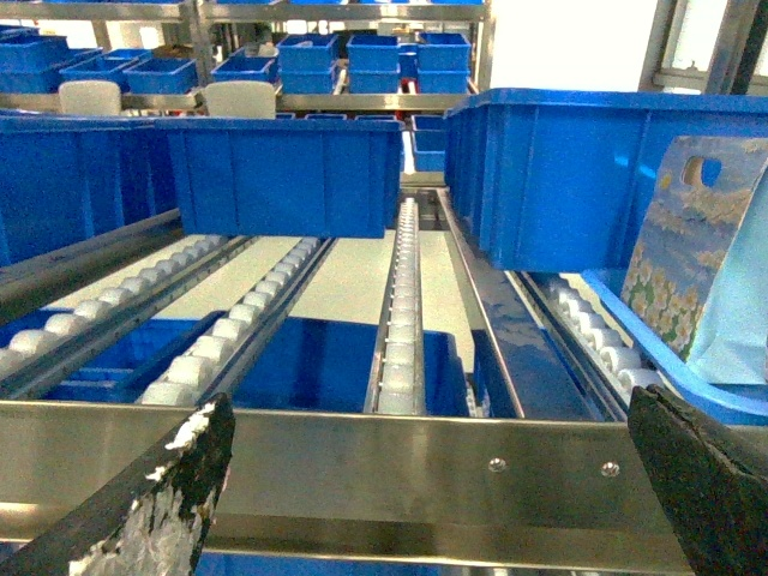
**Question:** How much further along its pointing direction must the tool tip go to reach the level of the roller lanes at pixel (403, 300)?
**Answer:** The roller lanes at pixel (403, 300) are 34.1cm ahead.

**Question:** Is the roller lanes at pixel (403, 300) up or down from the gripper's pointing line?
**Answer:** Go down.

